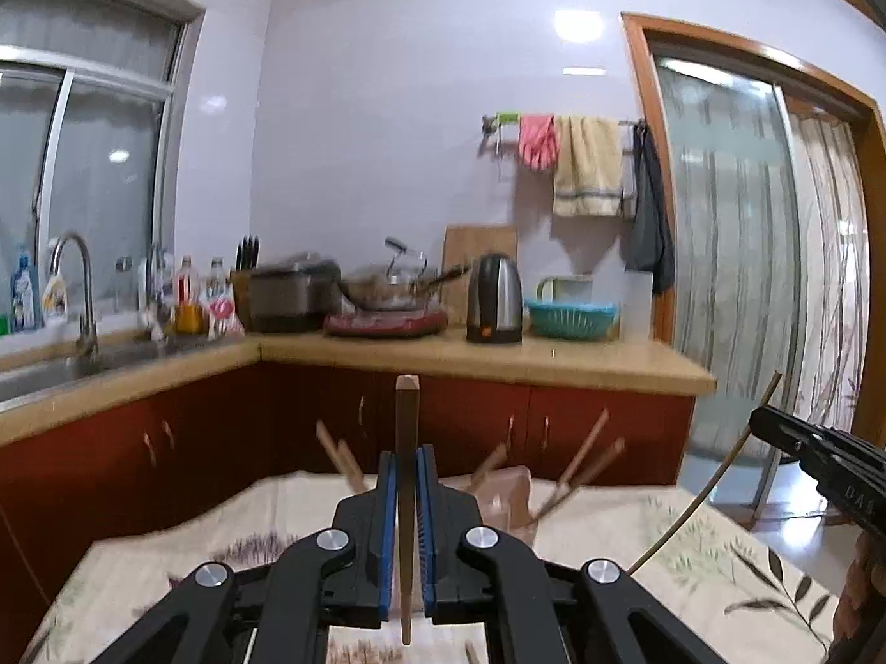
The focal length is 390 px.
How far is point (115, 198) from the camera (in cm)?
114.3
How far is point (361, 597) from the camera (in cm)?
6.5
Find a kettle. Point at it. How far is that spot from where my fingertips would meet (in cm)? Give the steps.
Where the fingertips would meet: at (404, 465), depth ≈ 13.1 cm
Kettle: at (492, 304), depth ≈ 93.1 cm
Forward = object depth - fingertip depth = 93.1 - 13.1 = 80.0 cm
Right of the fingertips ≈ 21.5 cm
Down from the fingertips ≈ -17.7 cm
Straight-line distance = √(forward² + right² + down²) = √(80.0² + 21.5² + (-17.7)²) = 84.7 cm
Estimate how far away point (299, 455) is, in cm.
107.0
